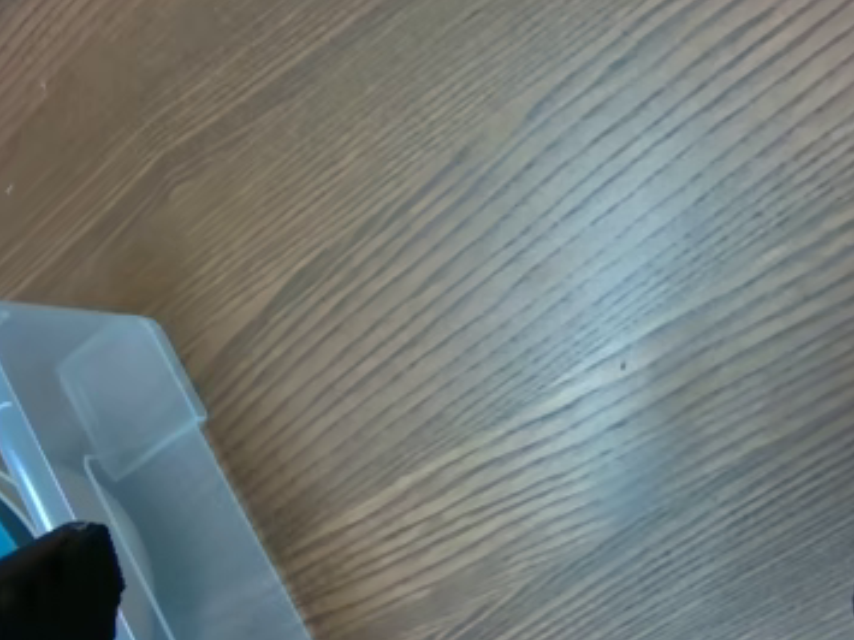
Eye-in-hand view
(1) how far from the container near 32,390 are the gripper tips right now
A. 13.6 cm B. 29.8 cm C. 65.1 cm D. 142.2 cm
Solution: B. 29.8 cm
